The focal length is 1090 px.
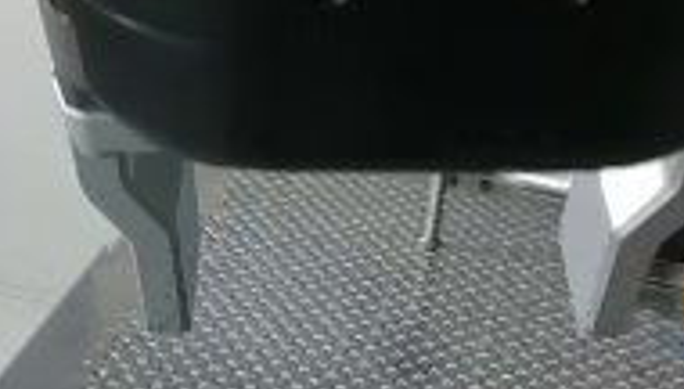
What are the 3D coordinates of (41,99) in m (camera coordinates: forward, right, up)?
(1.703, -0.469, 0.149)

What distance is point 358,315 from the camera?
827 millimetres

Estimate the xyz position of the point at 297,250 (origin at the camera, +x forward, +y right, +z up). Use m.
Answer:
(0.895, -0.037, -0.046)

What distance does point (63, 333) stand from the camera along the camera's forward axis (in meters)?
0.78

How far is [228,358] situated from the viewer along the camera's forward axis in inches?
30.23

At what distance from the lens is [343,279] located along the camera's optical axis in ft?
2.84

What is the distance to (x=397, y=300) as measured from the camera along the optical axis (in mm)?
847

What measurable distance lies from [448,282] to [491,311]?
0.156 feet

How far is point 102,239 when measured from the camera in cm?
182.1

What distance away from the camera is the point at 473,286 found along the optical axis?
0.87 m

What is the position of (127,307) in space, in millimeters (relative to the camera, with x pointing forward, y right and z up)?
(810, -160, -85)

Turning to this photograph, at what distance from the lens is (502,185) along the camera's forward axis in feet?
3.35

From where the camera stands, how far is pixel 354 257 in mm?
895

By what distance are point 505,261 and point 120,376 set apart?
1.119 ft
